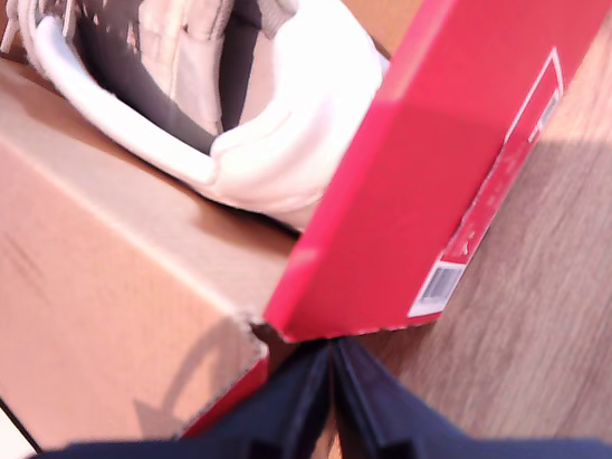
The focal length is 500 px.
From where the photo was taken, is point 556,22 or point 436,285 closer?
point 556,22

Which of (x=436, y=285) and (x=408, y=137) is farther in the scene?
(x=436, y=285)

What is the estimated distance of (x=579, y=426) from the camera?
16.6cm

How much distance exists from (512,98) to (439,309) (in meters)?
0.082

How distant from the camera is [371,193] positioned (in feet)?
0.317

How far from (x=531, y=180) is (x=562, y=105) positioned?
2.9cm

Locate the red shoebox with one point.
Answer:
(461, 124)

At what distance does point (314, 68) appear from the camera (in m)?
0.127

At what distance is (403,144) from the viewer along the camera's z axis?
0.097 meters

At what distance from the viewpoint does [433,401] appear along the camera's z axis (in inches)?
7.51

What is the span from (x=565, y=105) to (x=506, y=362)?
0.095 metres

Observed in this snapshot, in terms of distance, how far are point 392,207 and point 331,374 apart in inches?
1.62

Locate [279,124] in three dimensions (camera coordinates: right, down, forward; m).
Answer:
(-0.007, -0.027, 0.131)

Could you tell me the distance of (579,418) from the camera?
0.166m

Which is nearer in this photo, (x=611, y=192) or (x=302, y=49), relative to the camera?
(x=302, y=49)

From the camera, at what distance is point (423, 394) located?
193 mm

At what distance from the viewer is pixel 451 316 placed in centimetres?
19.1

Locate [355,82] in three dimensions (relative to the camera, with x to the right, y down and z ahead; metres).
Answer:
(0.013, -0.038, 0.130)
